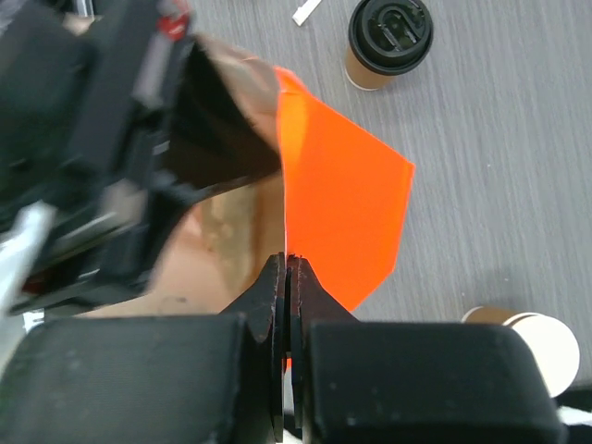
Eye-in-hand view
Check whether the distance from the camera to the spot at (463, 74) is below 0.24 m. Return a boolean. false
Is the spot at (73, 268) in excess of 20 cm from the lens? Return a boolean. false
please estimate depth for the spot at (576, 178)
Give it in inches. 19.4 in
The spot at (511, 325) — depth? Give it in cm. 37.8 cm
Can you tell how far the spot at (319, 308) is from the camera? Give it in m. 0.090 m
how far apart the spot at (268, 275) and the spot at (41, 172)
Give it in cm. 6.8 cm
